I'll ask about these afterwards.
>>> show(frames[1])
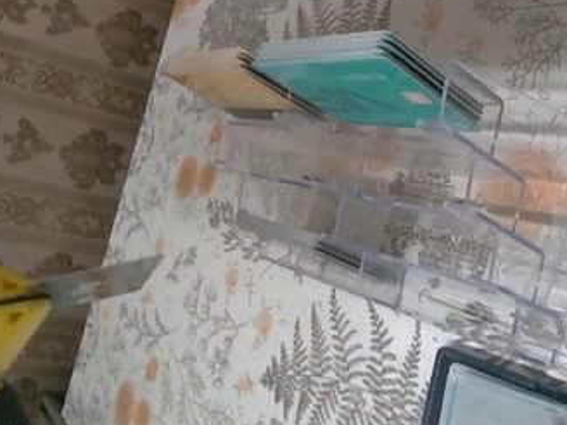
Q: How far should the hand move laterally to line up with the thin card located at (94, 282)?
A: It's 12.2 centimetres left.
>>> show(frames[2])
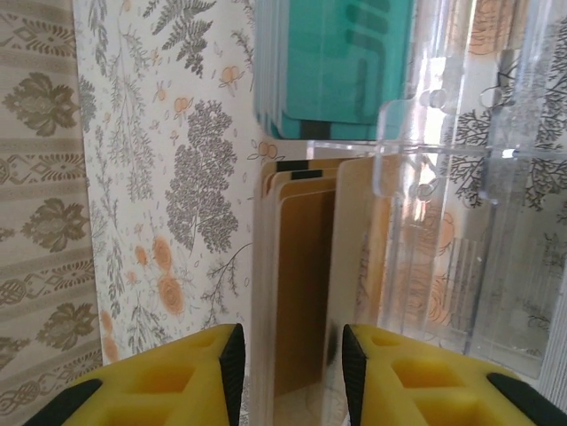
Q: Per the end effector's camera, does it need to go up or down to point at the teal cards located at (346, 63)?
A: Up, toward the teal cards located at (346, 63).
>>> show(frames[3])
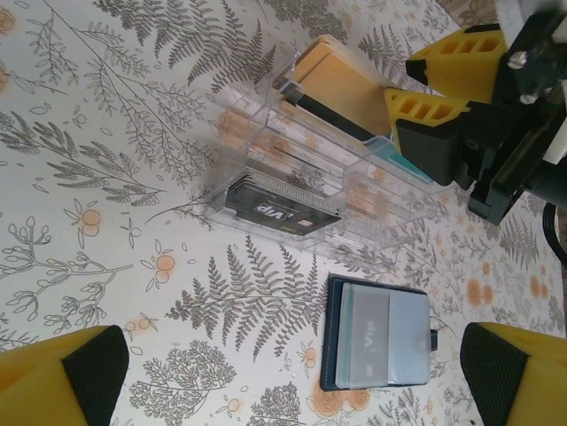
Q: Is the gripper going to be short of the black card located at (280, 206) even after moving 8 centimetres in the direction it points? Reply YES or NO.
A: YES
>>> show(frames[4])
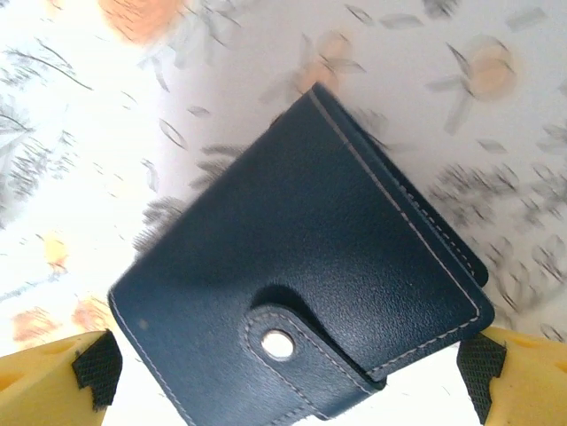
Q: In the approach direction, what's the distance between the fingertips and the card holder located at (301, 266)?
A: Approximately 0.8 centimetres.
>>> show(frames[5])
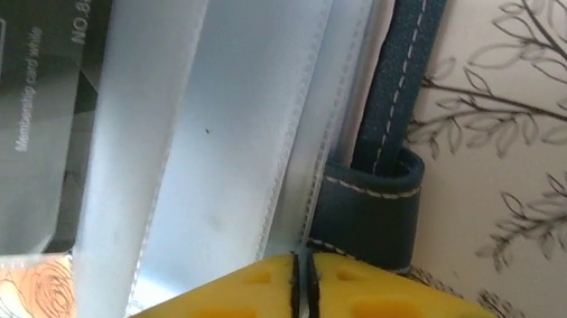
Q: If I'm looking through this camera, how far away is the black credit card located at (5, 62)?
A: It's 9.3 centimetres away.
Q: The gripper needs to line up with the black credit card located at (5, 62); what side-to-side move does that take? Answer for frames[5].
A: 6.4 centimetres left, approximately.
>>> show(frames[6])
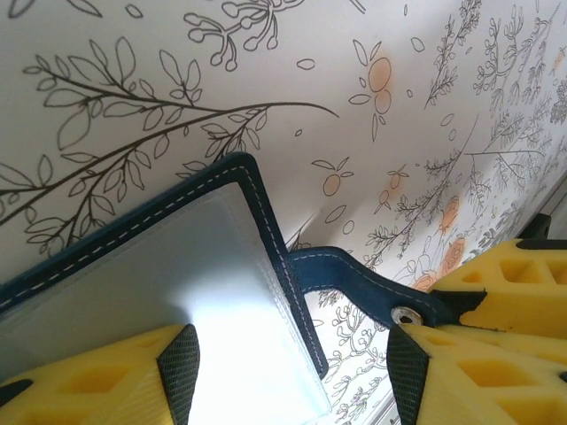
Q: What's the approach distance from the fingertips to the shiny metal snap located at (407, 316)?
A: Close to 1.3 centimetres.
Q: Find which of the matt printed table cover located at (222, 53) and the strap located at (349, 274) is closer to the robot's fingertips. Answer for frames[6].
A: The strap — that one's closer.
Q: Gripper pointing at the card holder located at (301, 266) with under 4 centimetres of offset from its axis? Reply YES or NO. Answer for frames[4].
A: YES
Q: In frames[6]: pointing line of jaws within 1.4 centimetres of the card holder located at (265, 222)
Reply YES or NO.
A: NO
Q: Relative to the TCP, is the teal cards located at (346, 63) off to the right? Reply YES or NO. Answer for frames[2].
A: YES
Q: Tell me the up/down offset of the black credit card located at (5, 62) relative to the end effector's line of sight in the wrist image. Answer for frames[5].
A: Just 4.1 centimetres up.
